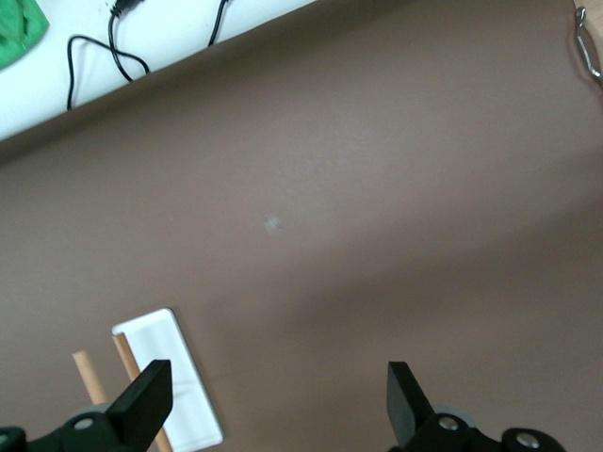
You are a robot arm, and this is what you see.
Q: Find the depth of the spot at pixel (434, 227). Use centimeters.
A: 54.1 cm
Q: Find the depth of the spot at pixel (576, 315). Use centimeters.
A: 53.4 cm
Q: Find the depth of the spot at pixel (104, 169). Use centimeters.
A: 57.9 cm
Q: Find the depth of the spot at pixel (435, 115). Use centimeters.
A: 52.7 cm
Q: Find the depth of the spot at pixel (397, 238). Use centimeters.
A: 54.7 cm
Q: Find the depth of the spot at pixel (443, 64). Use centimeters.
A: 52.0 cm
